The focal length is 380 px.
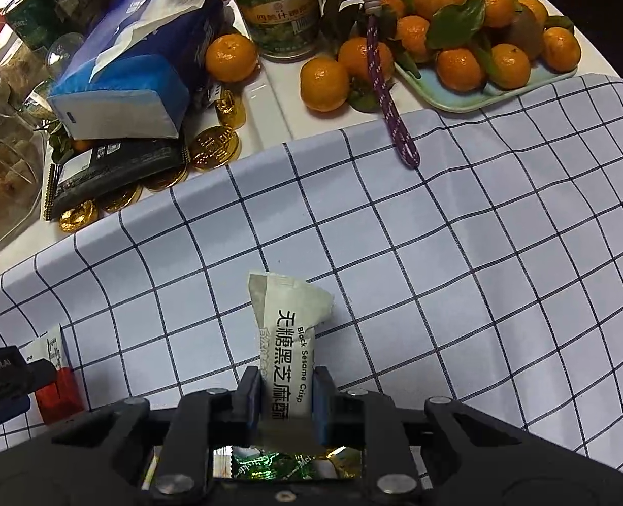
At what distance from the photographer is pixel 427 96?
0.859 feet

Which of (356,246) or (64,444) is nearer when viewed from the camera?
(64,444)

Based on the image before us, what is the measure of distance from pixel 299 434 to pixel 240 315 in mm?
122

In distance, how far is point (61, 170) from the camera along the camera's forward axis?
27.9 cm

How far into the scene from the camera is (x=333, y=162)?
25.4cm

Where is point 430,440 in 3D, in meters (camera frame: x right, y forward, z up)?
(0.030, 0.080, -0.045)

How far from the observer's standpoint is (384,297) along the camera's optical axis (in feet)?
0.755

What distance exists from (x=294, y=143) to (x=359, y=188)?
0.175ft

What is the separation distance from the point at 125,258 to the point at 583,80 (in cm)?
41.2

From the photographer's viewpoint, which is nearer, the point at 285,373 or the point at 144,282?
the point at 285,373

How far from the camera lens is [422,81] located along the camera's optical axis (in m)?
0.275

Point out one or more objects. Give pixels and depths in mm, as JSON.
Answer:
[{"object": "purple lanyard", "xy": [385, 92], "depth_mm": 250}, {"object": "white black-sesame-crisp packet", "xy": [288, 321], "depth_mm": 130}, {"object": "cloth", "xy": [483, 254], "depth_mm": 227}]

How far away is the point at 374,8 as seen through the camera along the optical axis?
226 mm

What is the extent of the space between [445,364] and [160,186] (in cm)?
23.3

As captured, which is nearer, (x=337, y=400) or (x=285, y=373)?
(x=337, y=400)

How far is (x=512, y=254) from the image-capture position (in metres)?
0.228

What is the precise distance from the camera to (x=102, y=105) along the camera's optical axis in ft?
0.742

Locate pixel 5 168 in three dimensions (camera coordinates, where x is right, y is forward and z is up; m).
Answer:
(-0.270, 0.252, 0.083)
